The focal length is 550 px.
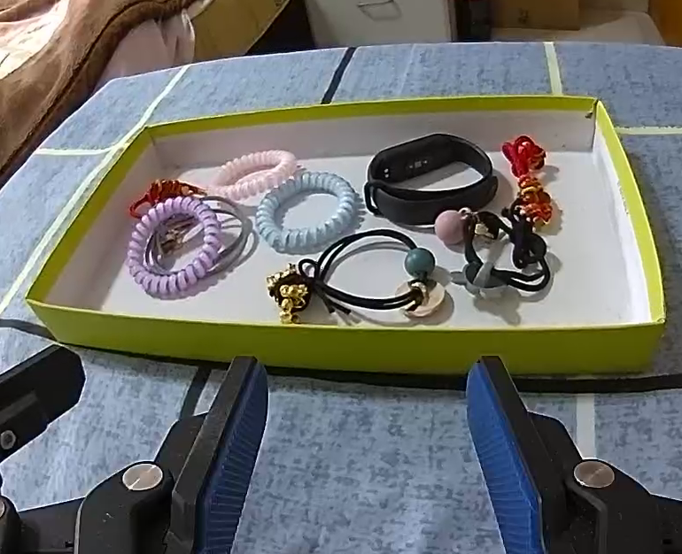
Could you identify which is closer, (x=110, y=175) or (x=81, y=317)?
(x=81, y=317)

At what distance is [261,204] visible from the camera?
0.928ft

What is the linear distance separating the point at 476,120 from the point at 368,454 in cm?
18.6

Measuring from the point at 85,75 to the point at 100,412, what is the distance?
644mm

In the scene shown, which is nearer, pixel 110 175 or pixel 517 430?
pixel 517 430

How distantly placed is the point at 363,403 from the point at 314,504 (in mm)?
44

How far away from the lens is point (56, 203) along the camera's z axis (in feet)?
1.138

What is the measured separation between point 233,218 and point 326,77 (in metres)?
0.155

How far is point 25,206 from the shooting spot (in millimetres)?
355

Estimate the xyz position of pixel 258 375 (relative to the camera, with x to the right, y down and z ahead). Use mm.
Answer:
(-18, 21, 116)

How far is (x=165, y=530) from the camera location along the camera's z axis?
0.243 feet

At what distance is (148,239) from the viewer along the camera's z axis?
0.277 m

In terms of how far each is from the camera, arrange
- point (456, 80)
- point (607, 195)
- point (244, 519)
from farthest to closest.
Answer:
point (456, 80) > point (607, 195) > point (244, 519)

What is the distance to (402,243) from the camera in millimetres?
256

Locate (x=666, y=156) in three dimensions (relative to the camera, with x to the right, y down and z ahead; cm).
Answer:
(18.2, -6.5, 26.1)

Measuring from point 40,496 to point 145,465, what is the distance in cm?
16.7

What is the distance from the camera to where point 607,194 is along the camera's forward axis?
0.809ft

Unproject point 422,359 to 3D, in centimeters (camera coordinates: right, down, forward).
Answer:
(3.0, 3.0, 19.6)

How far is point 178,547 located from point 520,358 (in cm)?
14.6

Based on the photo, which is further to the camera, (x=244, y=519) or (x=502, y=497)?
(x=244, y=519)

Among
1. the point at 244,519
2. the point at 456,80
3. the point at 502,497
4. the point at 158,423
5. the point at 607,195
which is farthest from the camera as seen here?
the point at 456,80

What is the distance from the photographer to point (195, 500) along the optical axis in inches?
3.01

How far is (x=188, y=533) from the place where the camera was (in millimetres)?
72
